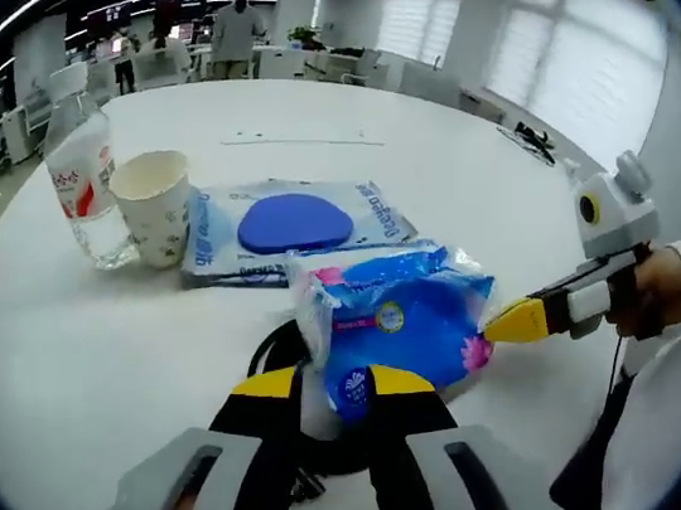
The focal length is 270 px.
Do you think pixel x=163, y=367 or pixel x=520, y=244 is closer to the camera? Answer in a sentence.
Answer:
Of pixel x=163, y=367 and pixel x=520, y=244, the lower depth value goes to pixel x=163, y=367.
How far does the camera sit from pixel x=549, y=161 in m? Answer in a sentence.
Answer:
Along the camera's viewing axis, pixel x=549, y=161 is 1.053 m out.
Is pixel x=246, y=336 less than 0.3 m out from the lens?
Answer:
yes
